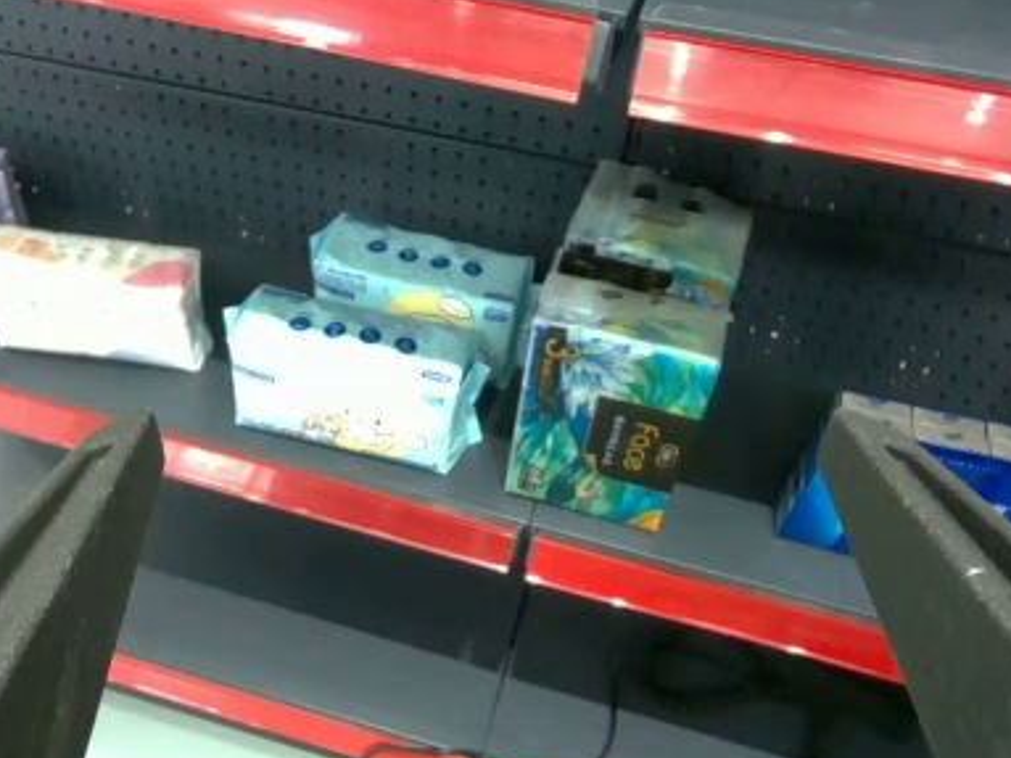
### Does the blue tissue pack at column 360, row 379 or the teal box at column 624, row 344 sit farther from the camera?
The blue tissue pack

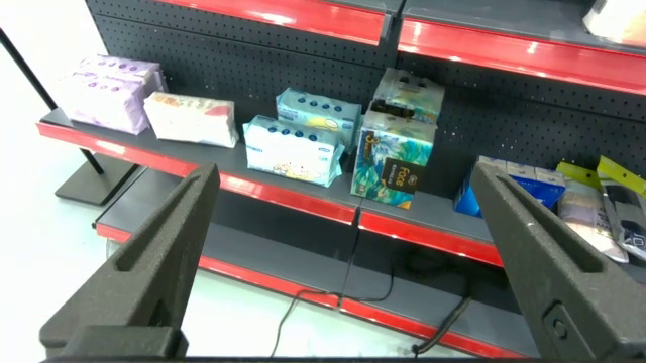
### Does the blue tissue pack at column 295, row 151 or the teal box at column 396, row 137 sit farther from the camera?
The blue tissue pack

